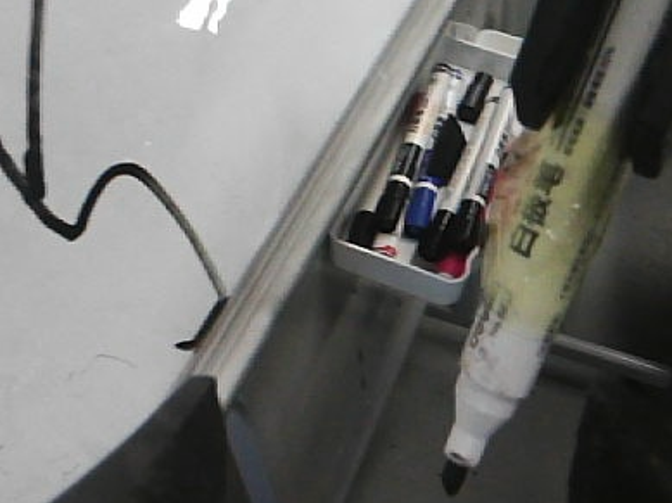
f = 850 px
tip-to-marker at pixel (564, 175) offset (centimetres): right: 3.1, up: 2.0 and forward: 5.2
